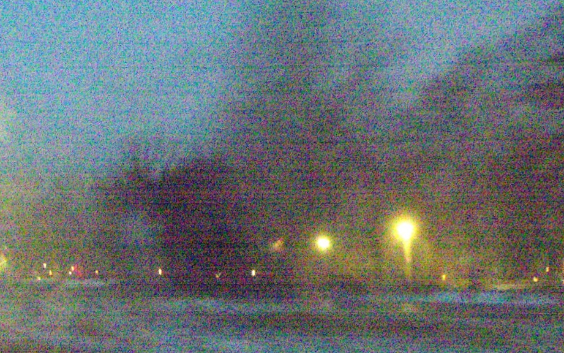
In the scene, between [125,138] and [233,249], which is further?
[125,138]

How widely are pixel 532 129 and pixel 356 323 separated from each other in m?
21.9

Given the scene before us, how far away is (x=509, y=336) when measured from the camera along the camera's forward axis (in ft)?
43.3

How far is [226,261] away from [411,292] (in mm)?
15770

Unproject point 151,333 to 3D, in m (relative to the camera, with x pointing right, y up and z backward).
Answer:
(-2.52, -2.96, -11.45)

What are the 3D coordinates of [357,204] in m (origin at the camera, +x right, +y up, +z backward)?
(1.85, -0.72, -16.03)

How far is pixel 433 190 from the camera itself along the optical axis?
15.8m

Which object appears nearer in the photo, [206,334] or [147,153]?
[206,334]

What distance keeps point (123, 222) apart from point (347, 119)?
3052cm

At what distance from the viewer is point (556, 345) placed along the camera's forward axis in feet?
38.8

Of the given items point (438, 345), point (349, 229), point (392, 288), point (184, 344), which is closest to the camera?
point (184, 344)

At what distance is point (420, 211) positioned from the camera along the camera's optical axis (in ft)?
52.0

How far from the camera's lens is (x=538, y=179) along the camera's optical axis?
3414 centimetres

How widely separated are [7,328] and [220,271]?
32.7 metres

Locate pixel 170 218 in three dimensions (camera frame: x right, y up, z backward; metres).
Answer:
(-7.38, -2.63, -39.83)

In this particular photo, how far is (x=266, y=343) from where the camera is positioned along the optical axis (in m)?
10.6

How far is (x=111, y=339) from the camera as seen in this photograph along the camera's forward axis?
10.3m

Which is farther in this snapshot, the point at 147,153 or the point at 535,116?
the point at 147,153

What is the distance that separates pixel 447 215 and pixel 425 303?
14273 millimetres

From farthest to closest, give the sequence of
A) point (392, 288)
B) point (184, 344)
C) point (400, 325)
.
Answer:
point (392, 288) > point (400, 325) > point (184, 344)

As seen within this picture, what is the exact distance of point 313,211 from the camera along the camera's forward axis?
15174 mm

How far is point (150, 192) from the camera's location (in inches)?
1506

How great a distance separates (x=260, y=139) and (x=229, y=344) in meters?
5.69
